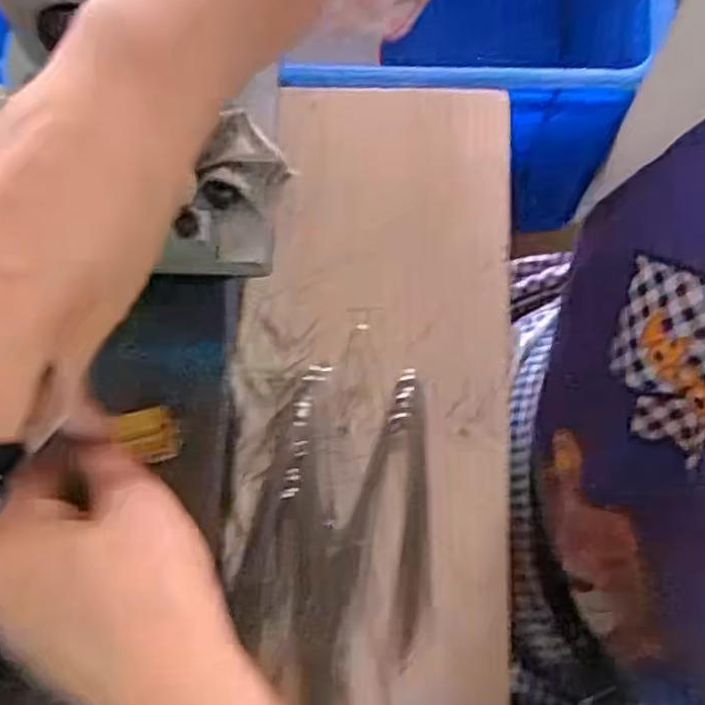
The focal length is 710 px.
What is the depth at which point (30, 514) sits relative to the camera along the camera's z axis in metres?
0.220

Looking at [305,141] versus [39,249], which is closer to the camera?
[39,249]

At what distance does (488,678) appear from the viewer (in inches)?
14.73

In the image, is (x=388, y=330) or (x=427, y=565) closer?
(x=427, y=565)

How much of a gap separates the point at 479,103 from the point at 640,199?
0.251 metres

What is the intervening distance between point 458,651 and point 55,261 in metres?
0.294

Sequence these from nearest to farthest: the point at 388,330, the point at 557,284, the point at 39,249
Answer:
1. the point at 39,249
2. the point at 388,330
3. the point at 557,284

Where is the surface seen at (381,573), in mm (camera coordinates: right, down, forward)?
(16, 125, 389)

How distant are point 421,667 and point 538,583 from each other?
81 millimetres

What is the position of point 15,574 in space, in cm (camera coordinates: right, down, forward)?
(-10.5, 7.0, 21.1)

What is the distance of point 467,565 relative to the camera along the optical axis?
1.291ft

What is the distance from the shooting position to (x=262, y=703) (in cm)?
20.6

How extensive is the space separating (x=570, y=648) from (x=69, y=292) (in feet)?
1.063

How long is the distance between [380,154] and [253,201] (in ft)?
0.462

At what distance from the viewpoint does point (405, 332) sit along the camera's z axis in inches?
17.12

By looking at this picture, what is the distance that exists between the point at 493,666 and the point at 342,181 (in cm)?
30.4

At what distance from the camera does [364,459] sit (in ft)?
1.338

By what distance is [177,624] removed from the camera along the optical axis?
0.689 ft

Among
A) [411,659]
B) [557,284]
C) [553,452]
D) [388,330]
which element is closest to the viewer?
[553,452]

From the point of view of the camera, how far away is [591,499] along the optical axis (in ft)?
0.967

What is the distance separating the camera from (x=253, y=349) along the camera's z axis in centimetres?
43.1

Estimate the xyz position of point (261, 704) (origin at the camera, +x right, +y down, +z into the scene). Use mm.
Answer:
(-28, 108, 206)

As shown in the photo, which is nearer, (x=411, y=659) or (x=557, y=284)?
(x=411, y=659)
